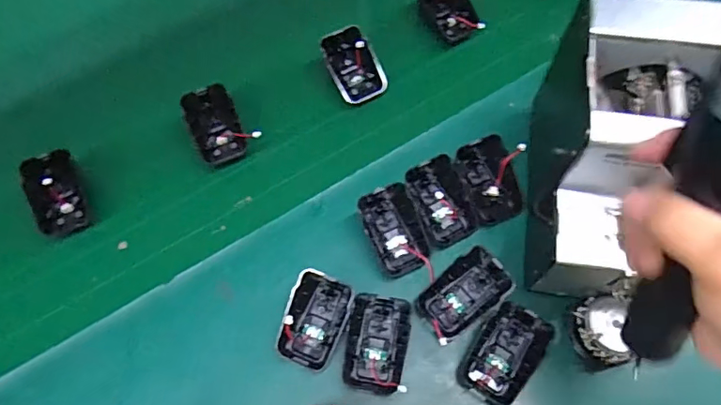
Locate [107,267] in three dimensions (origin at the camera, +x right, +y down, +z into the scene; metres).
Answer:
(-0.215, 0.055, 0.447)

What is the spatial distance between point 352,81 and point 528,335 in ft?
0.914

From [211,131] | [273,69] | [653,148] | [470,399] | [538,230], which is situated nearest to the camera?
[653,148]

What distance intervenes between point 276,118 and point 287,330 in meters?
0.207

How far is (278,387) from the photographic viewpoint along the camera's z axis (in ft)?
1.294

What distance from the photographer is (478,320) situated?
1.334 ft

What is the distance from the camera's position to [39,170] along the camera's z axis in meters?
0.449

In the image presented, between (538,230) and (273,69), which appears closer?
(538,230)

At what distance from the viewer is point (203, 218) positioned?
1.537 ft

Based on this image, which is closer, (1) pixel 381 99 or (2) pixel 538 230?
(2) pixel 538 230

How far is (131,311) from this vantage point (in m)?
0.416

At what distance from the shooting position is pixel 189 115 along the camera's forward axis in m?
0.474

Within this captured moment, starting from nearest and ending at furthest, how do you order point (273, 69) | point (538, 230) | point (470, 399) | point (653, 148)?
1. point (653, 148)
2. point (470, 399)
3. point (538, 230)
4. point (273, 69)

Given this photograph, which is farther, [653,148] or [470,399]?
[470,399]

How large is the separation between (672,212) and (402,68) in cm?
33.2

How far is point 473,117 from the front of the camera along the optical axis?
1.644 ft

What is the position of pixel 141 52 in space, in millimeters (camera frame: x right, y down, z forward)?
(-224, -154, 537)

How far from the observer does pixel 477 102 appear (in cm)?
50.7

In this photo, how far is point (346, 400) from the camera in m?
0.388

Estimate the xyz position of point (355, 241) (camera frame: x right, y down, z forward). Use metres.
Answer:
(-0.004, 0.033, 0.446)

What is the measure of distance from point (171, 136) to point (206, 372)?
0.221 meters

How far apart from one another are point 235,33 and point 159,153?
0.159m

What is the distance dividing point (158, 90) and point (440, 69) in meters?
0.278
